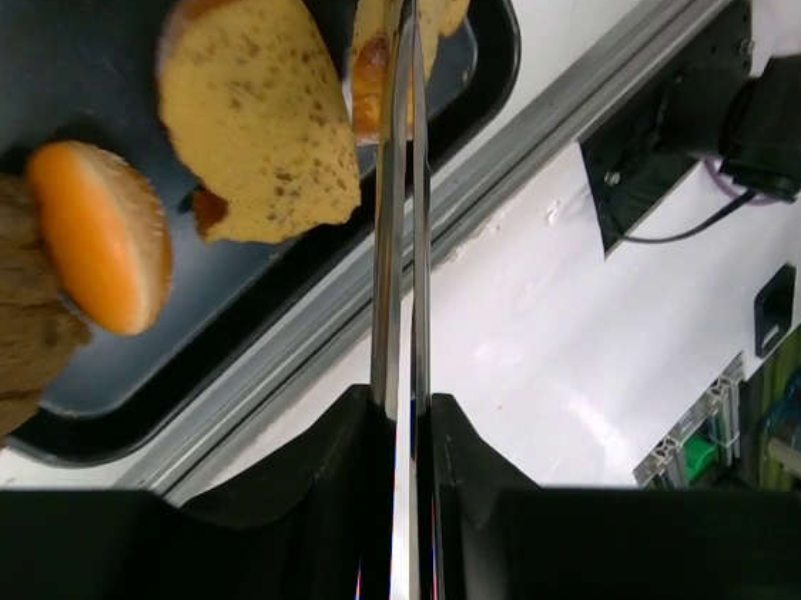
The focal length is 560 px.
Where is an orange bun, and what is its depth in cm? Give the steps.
Pixel: (100, 210)
Edge pixels: (70, 142), (145, 328)
Size in pixels = √((145 - 70)² + (328 - 142)²) = 201 px
Physical size ≈ 7.9 cm
Depth = focal length · physical size / size in pixels = 560 · 7.9 / 201 = 22.0 cm
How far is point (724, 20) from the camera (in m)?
0.44
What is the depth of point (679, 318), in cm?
63.4
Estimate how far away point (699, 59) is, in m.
0.44
